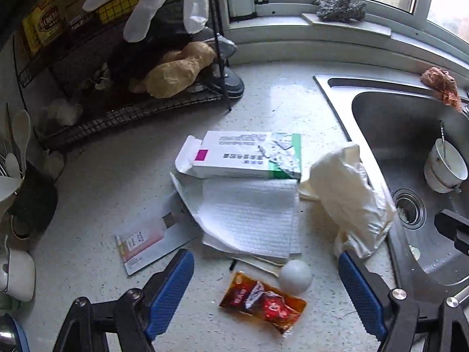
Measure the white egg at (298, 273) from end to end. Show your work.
Real span ~ 3.2 cm
Endpoints: (281, 291), (308, 264)
Span in the image = sqrt((308 - 281)**2 + (291 - 264)**2) = 38 px
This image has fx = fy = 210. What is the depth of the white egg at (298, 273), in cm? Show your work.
Distance from the camera = focal length * real span / span in the image = 210 * 3.2 / 38 = 17.7 cm
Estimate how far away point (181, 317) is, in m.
0.151
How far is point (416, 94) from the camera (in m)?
0.311
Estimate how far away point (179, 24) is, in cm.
18.6
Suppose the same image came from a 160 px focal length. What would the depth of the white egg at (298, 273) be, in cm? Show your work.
Distance from the camera = focal length * real span / span in the image = 160 * 3.2 / 38 = 13.5 cm
